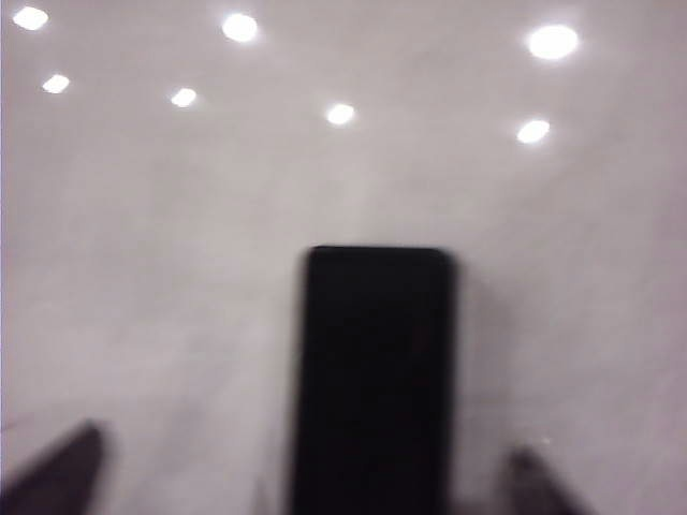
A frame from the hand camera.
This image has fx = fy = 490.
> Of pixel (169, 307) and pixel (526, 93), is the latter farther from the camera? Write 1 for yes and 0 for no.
0
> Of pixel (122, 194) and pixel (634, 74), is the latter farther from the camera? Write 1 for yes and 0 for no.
0
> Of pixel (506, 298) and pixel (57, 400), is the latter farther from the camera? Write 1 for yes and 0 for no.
1
